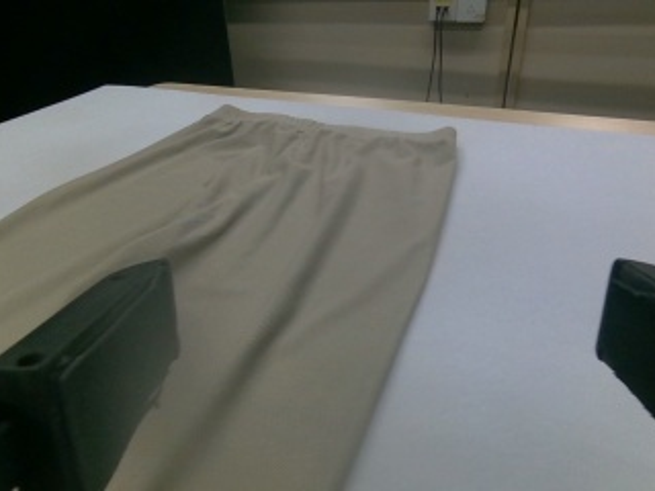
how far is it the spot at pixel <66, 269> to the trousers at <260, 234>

The distance is about 0.122 meters.

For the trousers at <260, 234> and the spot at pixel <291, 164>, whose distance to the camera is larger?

It's the spot at pixel <291, 164>.

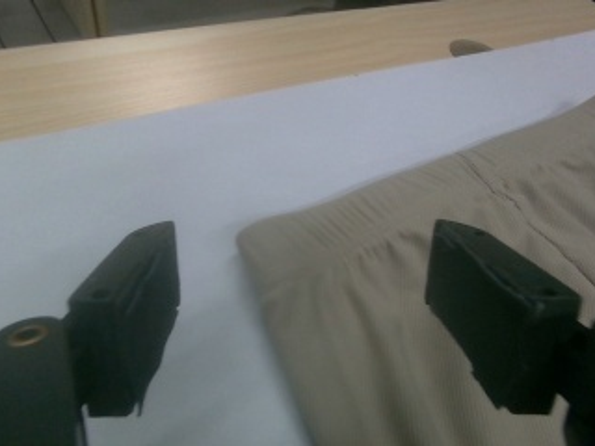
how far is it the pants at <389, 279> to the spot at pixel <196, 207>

The distance is about 0.080 meters.

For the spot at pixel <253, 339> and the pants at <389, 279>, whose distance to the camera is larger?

It's the pants at <389, 279>.

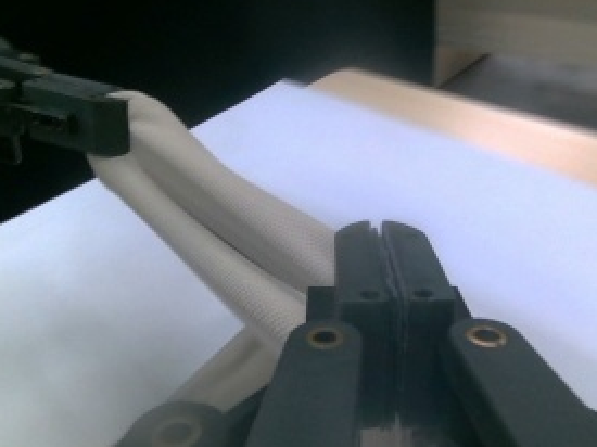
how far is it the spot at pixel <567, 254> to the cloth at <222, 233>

The distance is about 0.243 meters.

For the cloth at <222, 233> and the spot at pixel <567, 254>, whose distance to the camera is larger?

It's the spot at pixel <567, 254>.

